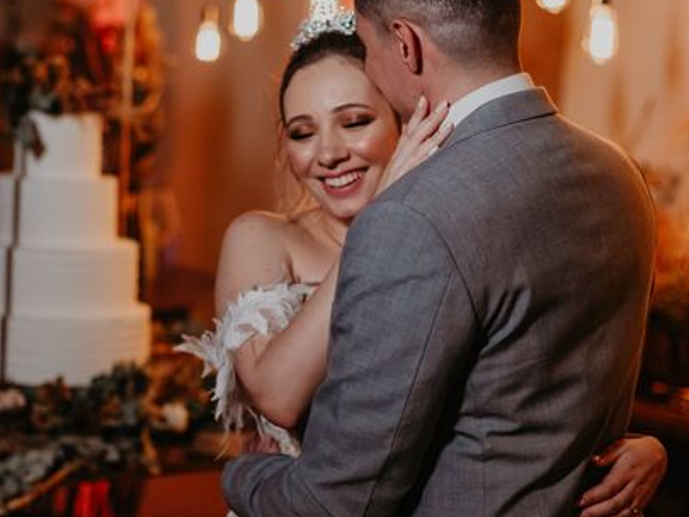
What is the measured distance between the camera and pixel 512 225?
176 cm

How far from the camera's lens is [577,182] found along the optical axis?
184 cm

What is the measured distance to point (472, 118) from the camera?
184cm

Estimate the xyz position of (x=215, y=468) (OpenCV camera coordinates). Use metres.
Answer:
(-0.34, 0.56, 3.98)

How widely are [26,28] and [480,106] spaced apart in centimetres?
746

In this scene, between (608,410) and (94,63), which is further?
(94,63)

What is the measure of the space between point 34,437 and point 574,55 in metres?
3.87

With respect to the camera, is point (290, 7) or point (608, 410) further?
point (290, 7)

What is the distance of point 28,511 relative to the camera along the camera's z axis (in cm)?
454

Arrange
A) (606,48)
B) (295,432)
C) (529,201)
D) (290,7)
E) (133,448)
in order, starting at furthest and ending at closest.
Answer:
(290,7)
(606,48)
(133,448)
(295,432)
(529,201)

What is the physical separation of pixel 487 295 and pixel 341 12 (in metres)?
1.08

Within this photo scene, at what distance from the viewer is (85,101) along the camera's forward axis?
457 centimetres

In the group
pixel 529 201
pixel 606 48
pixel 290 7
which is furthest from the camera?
pixel 290 7

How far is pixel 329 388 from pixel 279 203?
4.00ft

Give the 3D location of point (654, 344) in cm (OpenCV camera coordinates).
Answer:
(117, 33, 569)

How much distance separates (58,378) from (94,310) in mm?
336

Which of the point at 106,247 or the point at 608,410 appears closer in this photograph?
the point at 608,410

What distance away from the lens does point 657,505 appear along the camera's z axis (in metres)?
5.63

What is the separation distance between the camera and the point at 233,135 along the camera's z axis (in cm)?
849

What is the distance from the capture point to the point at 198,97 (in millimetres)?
8746

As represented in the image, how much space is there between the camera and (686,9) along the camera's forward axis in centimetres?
652

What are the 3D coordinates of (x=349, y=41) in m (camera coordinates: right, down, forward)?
(0.01, -0.38, 2.60)

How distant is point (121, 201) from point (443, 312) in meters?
3.13
